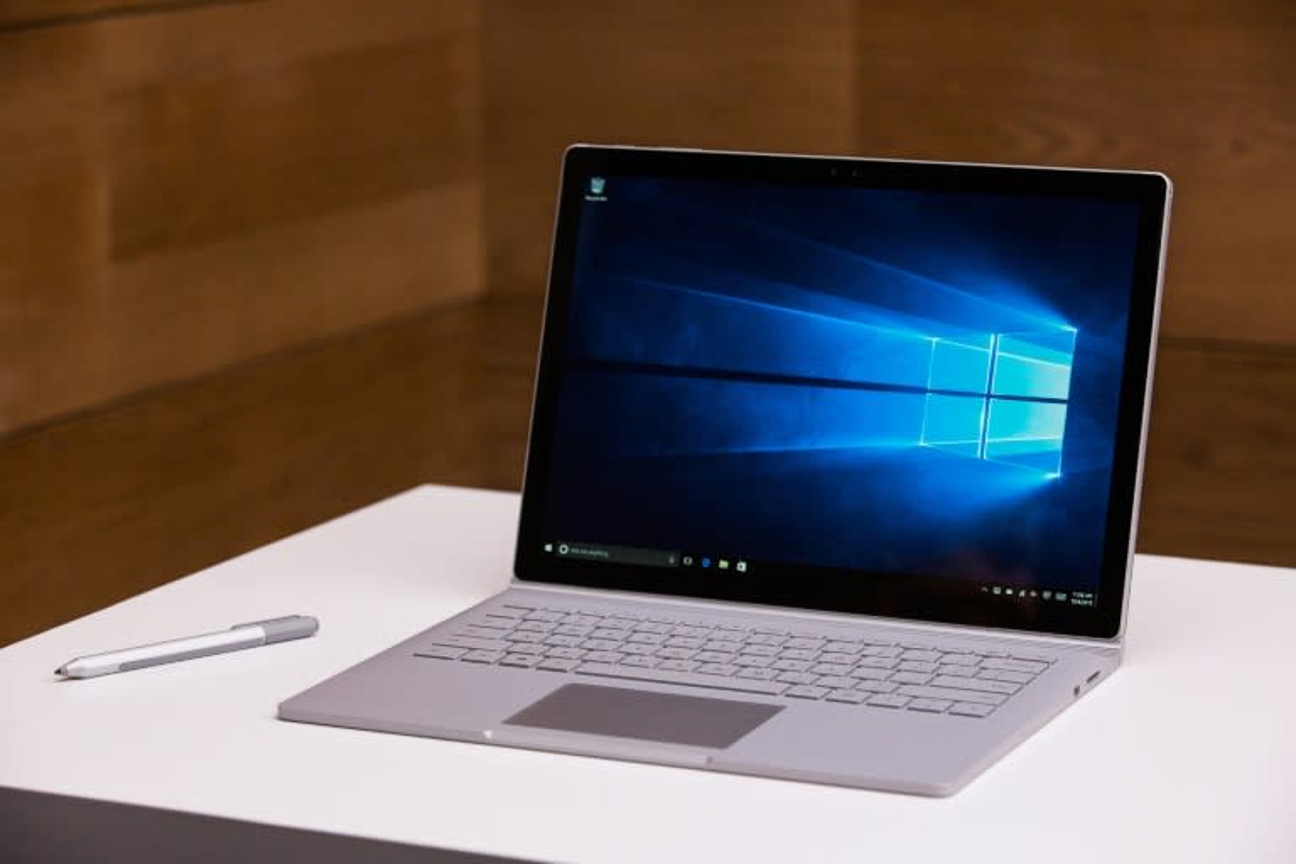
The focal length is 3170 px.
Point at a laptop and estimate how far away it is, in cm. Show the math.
Position in the image: (812, 469)
Edges: (292, 719), (1170, 193)
Size in pixels = √((1170 - 292)² + (719 - 193)²) = 1024 px
Physical size ≈ 48.9 cm
Distance from the camera = focal length · physical size / size in pixels = 3170 · 48.9 / 1024 = 151.4 cm
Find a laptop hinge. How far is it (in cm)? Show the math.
Position in the image: (822, 618)
Edges: (513, 583), (1121, 648)
Size in pixels = √((1121 - 513)² + (648 - 583)²) = 611 px
Physical size ≈ 29.3 cm
Distance from the camera = focal length · physical size / size in pixels = 3170 · 29.3 / 611 = 152.0 cm
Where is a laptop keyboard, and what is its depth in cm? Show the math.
Position in the image: (739, 660)
Edges: (431, 635), (1043, 670)
Size in pixels = √((1043 - 431)² + (670 - 635)²) = 613 px
Physical size ≈ 28.1 cm
Distance from the camera = focal length · physical size / size in pixels = 3170 · 28.1 / 613 = 145.3 cm
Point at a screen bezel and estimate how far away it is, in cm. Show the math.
Position in the image: (858, 581)
Edges: (539, 383), (1146, 399)
Size in pixels = √((1146 - 539)² + (399 - 383)²) = 607 px
Physical size ≈ 29.2 cm
Distance from the camera = focal length · physical size / size in pixels = 3170 · 29.2 / 607 = 152.5 cm
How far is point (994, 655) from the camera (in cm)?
145.3
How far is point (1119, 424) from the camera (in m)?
1.480
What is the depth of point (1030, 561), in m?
1.486
